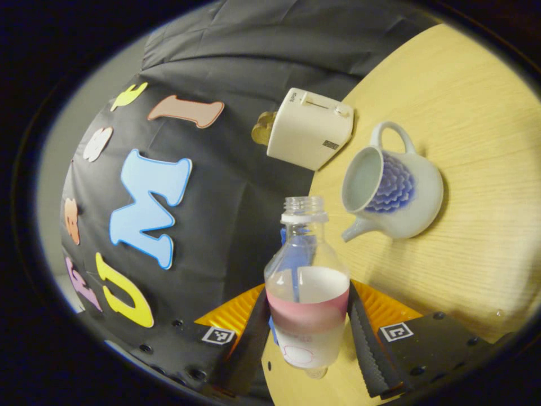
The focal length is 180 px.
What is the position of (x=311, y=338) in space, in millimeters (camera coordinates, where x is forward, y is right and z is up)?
(92, 23, -109)

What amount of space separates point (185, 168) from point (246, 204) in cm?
23.1

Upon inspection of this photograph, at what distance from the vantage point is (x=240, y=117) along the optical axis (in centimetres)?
54.7

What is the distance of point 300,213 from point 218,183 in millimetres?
444

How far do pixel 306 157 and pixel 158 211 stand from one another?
0.464 metres

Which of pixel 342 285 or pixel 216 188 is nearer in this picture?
pixel 342 285

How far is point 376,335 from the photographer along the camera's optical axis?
0.053 m

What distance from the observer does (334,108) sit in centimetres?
30.4

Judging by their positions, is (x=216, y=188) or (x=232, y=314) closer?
(x=232, y=314)

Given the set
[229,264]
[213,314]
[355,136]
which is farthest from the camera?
[229,264]

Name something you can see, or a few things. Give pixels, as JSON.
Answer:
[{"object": "table", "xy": [482, 186]}, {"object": "teapot", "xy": [392, 189]}, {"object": "water bottle", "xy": [306, 293]}]

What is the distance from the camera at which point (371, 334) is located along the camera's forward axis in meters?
0.055

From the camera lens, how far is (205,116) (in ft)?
1.765

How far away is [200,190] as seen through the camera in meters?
0.504

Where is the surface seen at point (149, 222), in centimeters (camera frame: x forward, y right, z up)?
(47.4, -39.0, -6.5)

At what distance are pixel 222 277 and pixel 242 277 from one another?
61 mm

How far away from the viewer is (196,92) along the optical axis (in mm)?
548

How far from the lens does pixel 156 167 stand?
0.497 m
